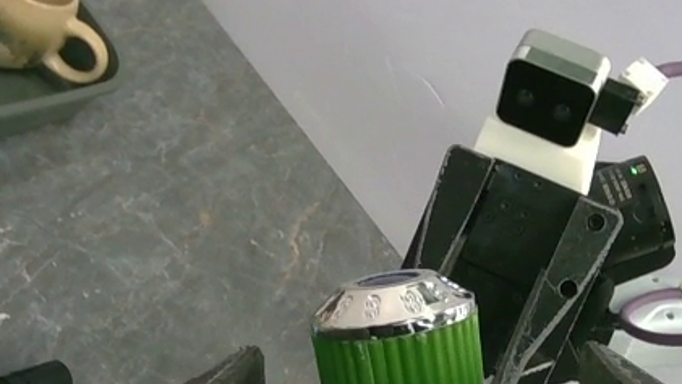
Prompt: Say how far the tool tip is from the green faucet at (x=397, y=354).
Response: Estimated at 1.1in.

